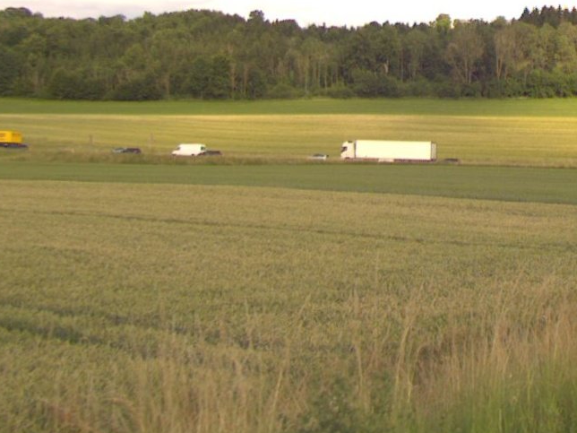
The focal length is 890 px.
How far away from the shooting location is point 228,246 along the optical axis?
34928mm

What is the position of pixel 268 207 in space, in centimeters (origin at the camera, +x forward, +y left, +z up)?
(5585, 111, 58)

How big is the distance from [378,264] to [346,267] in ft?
3.76

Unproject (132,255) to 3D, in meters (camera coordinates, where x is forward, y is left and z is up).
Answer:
(31.86, 5.18, -1.20)

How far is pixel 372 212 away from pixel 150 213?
12887 mm

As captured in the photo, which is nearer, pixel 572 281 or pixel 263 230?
pixel 572 281

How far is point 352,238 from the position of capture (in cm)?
3785

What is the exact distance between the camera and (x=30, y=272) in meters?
28.3

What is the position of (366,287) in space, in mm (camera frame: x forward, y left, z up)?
(26973, -2409, -2041)

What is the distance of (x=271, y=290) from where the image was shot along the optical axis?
85.5 ft

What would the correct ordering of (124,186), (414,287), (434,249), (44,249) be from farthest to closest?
(124,186) > (434,249) > (44,249) > (414,287)

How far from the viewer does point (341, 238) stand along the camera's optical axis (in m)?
37.7

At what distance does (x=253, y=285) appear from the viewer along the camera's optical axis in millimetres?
26776

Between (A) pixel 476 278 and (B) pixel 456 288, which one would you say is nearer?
(B) pixel 456 288

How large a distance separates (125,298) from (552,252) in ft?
57.2

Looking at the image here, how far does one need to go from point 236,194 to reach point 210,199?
5.10 meters

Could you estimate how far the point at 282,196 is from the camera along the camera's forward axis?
214 feet

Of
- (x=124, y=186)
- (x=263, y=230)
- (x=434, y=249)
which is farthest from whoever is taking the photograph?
(x=124, y=186)

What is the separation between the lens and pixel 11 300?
24792mm

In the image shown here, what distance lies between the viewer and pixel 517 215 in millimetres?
55288

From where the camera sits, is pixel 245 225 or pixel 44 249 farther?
pixel 245 225

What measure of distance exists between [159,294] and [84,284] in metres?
2.70

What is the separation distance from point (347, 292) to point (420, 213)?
91.3ft
